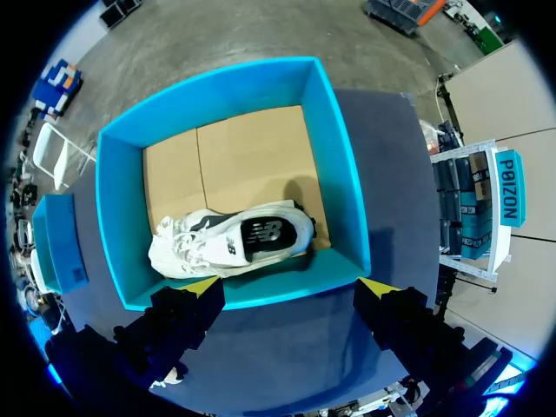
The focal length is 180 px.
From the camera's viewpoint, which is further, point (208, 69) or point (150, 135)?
point (208, 69)

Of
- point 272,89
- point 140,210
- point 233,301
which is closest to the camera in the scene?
point 233,301

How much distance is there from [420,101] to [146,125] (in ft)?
6.323

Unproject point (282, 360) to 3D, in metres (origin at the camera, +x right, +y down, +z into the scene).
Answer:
(-0.018, 0.360, 0.341)

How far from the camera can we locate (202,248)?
0.226 metres

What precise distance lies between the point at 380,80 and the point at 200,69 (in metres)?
1.498

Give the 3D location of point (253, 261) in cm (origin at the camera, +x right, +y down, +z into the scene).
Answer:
(-4.9, 6.4, 23.4)

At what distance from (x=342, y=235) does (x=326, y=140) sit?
142mm

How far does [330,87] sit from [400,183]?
270mm

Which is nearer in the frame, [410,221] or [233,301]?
[233,301]

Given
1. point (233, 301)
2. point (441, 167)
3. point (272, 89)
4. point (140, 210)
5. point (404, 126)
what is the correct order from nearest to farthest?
point (233, 301) → point (272, 89) → point (140, 210) → point (404, 126) → point (441, 167)

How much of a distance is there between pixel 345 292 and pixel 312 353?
0.184 m

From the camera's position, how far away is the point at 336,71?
1067 mm

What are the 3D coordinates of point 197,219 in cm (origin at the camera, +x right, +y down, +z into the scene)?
(-14.6, 0.9, 26.3)

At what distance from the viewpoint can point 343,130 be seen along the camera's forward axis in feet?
0.627

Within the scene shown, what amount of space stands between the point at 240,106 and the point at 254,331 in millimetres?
449

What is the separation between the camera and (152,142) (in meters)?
0.284

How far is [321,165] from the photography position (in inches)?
11.37

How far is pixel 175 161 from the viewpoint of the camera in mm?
300

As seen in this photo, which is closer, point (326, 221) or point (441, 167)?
point (326, 221)

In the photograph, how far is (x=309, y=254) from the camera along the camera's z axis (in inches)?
12.73

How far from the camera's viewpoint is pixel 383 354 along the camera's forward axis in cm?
36.6

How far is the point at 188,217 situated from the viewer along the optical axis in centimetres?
26.7
